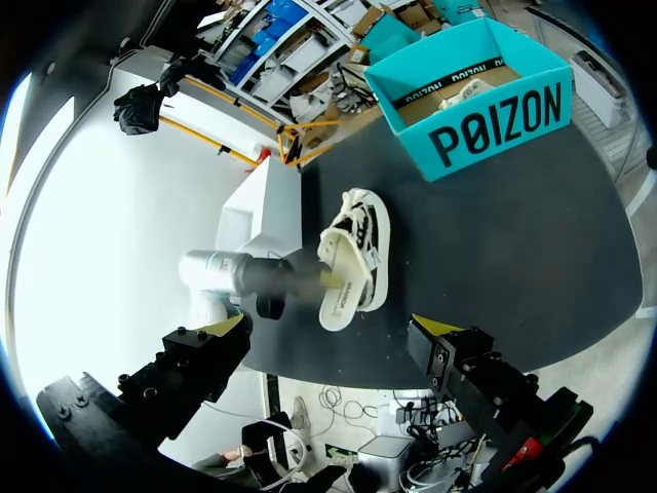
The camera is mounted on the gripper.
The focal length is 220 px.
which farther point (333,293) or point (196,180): point (196,180)
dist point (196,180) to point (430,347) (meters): 2.1
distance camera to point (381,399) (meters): 0.9
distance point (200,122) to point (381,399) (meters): 2.7
